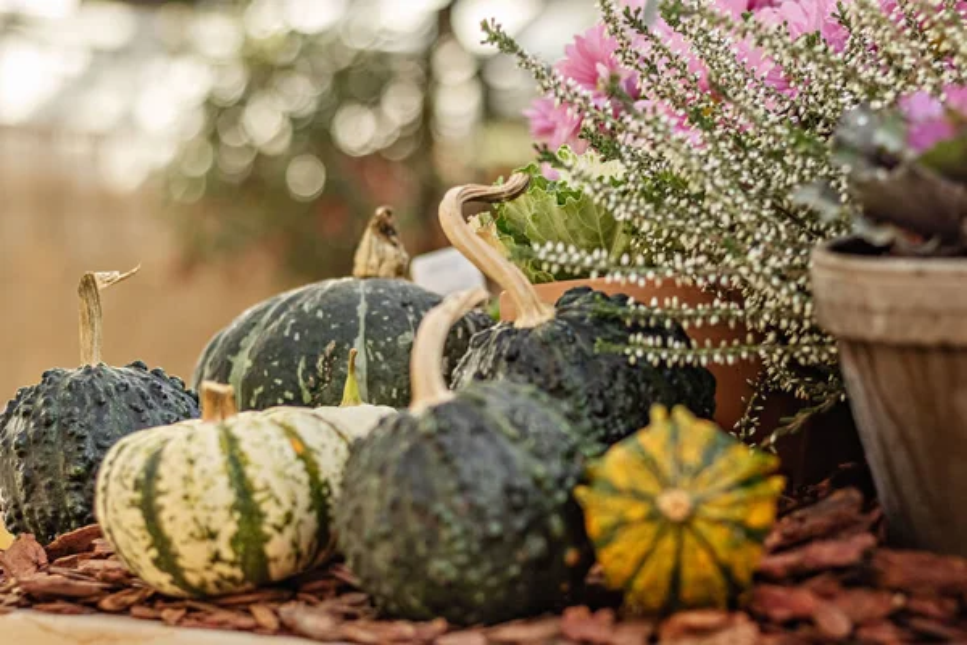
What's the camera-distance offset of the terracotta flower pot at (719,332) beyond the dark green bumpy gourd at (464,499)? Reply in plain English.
About 20.0 cm further away.
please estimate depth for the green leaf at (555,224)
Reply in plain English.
I'd estimate 89.9 cm.
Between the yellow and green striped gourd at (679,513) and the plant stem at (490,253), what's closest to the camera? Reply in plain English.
The yellow and green striped gourd is closer to the camera.
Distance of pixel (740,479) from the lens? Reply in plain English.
Roughly 64.2 cm from the viewpoint.
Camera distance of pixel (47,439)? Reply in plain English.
85.2 cm or so.
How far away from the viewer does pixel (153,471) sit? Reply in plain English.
Estimated at 72.7 cm.
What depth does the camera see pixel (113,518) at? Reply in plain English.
Somewhere near 73.2 cm.
